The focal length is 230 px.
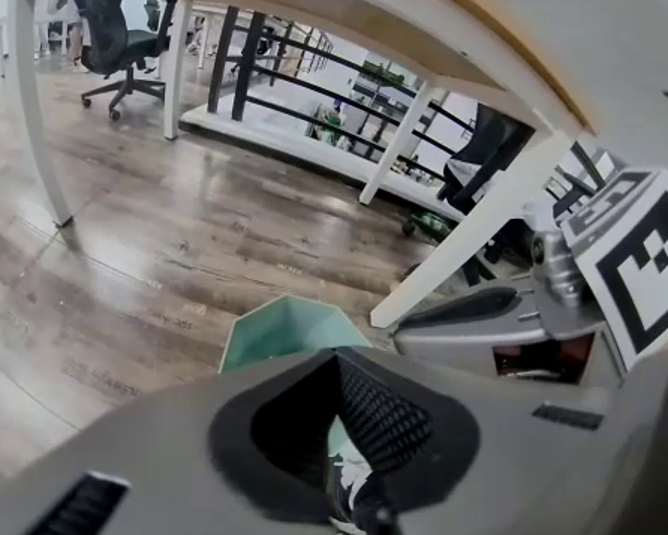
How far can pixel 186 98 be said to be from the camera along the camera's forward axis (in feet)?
3.88

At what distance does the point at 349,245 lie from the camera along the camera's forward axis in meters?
0.89

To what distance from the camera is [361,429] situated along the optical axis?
0.09 metres

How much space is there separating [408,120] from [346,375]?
1068mm

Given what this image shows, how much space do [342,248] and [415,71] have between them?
2.432ft

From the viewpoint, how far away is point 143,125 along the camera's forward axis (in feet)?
2.70

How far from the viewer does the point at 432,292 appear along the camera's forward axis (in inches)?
34.95

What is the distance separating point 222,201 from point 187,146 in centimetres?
44.6

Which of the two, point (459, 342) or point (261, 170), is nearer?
point (459, 342)

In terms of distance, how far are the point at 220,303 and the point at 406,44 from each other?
88.1cm

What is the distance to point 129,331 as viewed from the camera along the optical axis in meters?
0.41

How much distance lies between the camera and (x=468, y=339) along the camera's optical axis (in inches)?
4.81

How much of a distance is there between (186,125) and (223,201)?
63.3cm

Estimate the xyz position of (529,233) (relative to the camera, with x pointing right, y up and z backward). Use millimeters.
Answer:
(558, 80, -525)

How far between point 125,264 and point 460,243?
84.7cm

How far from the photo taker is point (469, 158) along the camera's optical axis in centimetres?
75.0

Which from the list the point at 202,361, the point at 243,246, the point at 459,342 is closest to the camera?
the point at 459,342

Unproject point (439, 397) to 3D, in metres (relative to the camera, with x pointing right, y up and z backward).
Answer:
(0.032, -0.041, -0.063)

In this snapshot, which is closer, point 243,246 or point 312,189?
point 243,246

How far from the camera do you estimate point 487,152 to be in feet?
2.43

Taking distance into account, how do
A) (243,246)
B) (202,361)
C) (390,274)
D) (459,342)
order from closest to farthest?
1. (459,342)
2. (202,361)
3. (243,246)
4. (390,274)

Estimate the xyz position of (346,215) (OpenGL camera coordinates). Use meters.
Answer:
(0.059, 0.238, -1.003)

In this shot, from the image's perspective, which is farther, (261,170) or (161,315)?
(261,170)
